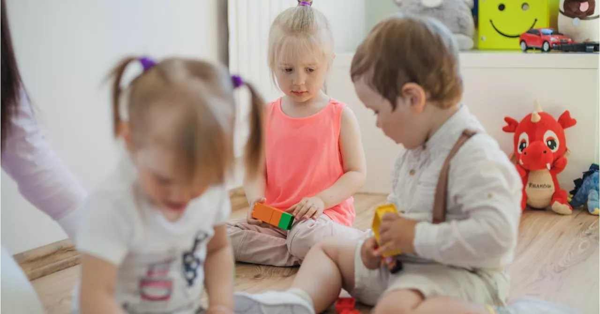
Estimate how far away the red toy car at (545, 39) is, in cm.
213.1
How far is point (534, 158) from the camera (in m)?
1.983
